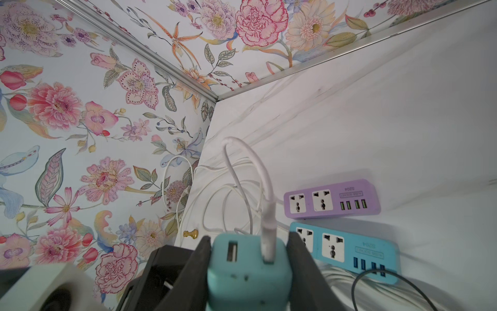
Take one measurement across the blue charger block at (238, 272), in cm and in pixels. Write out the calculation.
Real size ≈ 3.6 cm
Opposite edges: (207, 272), (291, 272)
Apparent size = 291 - 207 = 84 px
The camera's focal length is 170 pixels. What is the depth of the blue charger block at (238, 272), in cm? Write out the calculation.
Depth = focal length · real size / apparent size = 170 · 3.6 / 84 = 7.3 cm
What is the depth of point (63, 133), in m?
0.532
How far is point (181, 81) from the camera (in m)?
0.767
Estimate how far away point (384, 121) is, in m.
0.312
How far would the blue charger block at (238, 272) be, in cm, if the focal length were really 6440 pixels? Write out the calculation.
Depth = focal length · real size / apparent size = 6440 · 3.6 / 84 = 276.0 cm
